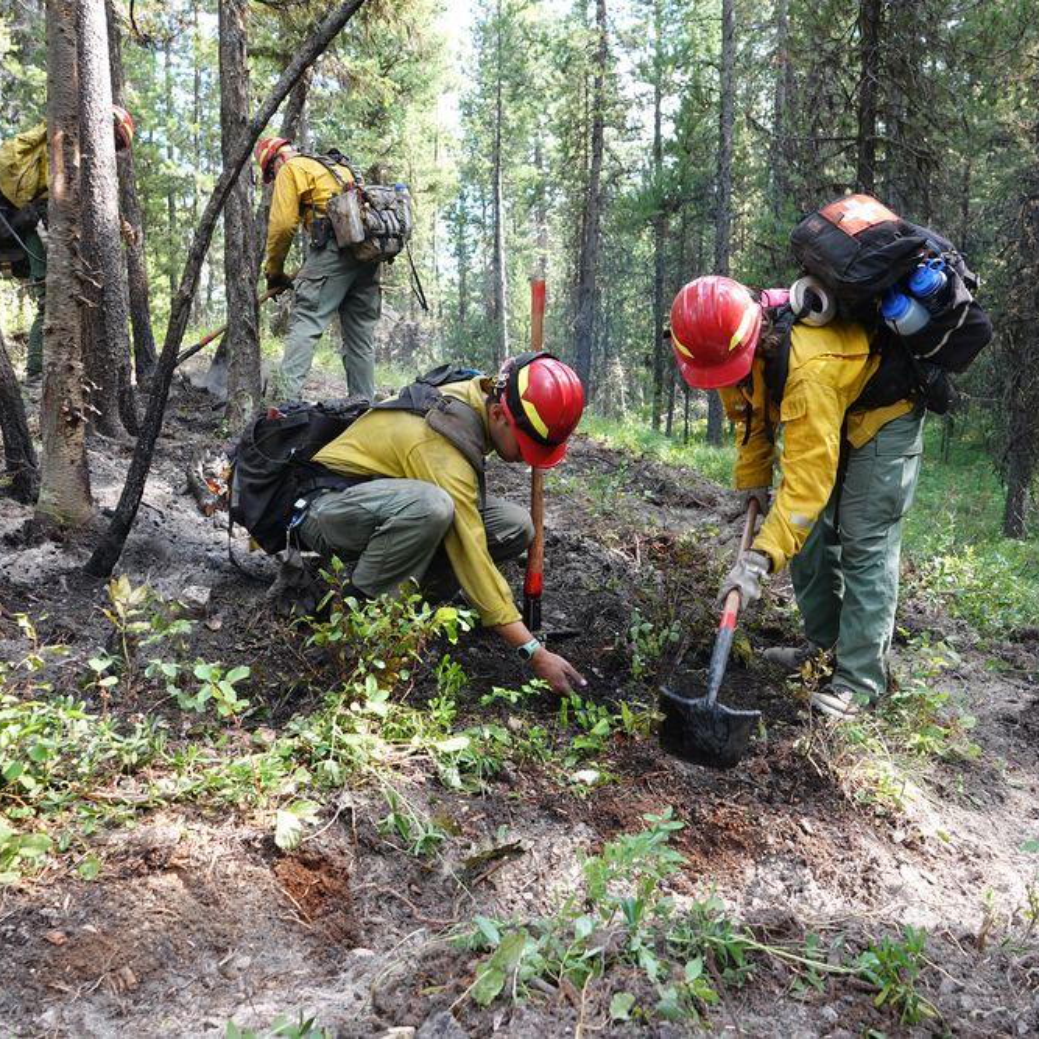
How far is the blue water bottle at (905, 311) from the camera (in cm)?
352.0
